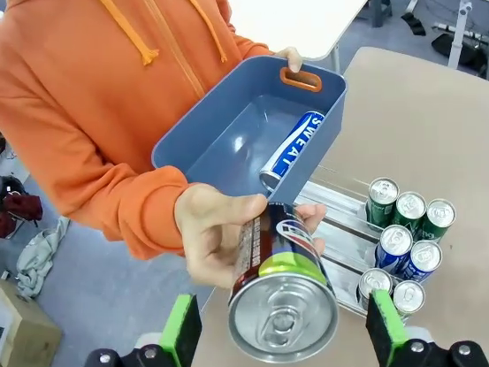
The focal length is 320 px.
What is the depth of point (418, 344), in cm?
9.6
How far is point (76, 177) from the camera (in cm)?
38.9
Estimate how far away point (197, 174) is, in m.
0.51
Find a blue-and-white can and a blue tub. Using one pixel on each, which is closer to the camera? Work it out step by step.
Blue-and-white can: at (268, 176), depth ≈ 43.6 cm
Blue tub: at (225, 139), depth ≈ 53.6 cm
Comparison: 43.6 < 53.6
Closer: blue-and-white can
